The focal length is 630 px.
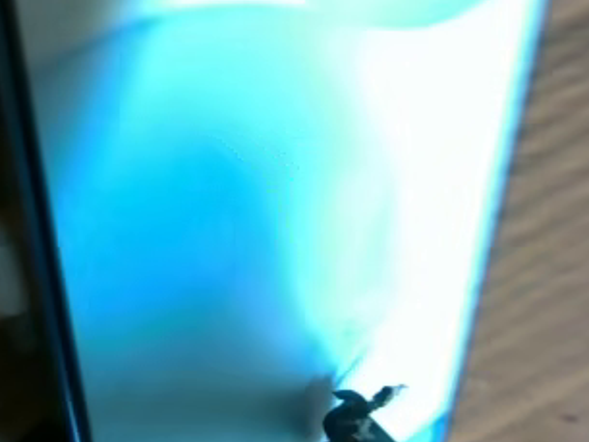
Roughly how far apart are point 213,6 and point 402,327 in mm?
66

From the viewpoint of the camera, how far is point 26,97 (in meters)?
0.06

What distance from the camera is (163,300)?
8.1cm

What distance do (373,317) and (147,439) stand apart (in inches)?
1.60

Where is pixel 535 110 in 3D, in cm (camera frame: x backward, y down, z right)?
(-11.2, -1.8, 3.9)

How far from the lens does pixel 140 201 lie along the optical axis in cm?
7.3

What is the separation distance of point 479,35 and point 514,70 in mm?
13

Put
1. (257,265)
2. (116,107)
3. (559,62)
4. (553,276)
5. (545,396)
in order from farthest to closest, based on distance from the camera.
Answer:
(545,396)
(553,276)
(559,62)
(257,265)
(116,107)

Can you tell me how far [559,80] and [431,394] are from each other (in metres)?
0.06

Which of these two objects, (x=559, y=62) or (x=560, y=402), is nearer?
(x=559, y=62)

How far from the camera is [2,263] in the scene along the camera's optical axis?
0.07 m

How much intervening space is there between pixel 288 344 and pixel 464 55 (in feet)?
0.16

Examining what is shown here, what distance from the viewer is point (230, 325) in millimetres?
89

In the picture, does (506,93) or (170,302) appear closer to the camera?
(170,302)

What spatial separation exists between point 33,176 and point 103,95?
0.01 m

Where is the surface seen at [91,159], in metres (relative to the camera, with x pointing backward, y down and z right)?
(-0.068, -0.007, -0.023)

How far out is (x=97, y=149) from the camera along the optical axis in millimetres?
68

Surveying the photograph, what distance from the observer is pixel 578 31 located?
109mm

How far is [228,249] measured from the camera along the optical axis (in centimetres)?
8.3

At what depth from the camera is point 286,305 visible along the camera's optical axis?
9.3cm

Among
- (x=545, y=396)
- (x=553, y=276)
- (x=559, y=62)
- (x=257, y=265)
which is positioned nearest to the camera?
(x=257, y=265)

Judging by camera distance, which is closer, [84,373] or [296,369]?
[84,373]

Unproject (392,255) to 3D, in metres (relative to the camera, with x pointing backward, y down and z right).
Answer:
(-0.101, 0.005, 0.015)
